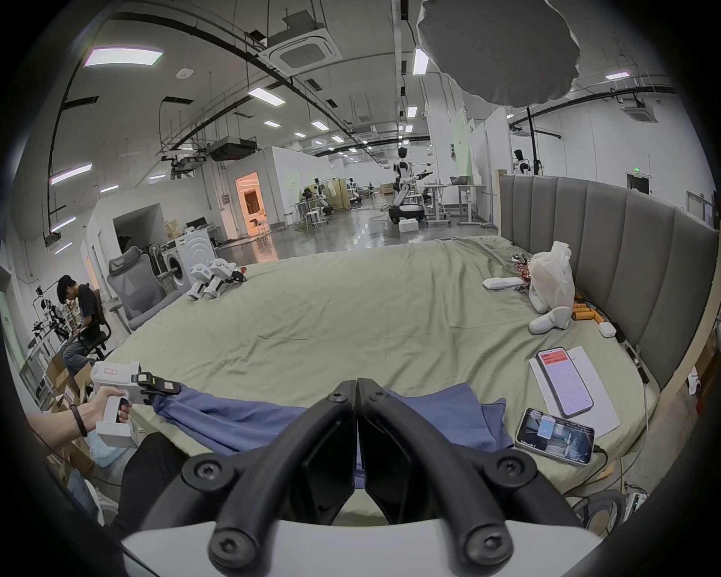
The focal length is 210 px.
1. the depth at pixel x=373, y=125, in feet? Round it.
21
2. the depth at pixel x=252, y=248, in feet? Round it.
16
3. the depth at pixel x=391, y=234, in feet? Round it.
12
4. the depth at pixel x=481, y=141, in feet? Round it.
8
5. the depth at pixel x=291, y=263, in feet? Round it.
4
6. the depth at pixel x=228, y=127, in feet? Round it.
16
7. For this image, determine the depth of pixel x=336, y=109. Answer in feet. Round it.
20
